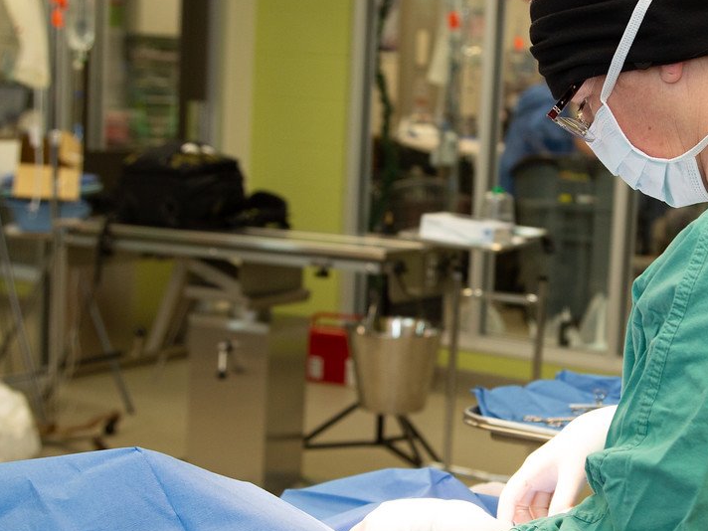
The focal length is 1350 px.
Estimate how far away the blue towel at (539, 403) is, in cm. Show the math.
Opposite edges: (478, 412), (622, 382)
True size ≈ 26.5 cm
Apparent size = √((622 - 478)² + (412 - 382)²) = 147 px
Distance from the camera = focal length · true size / apparent size = 1350 · 26.5 / 147 = 243.4 cm
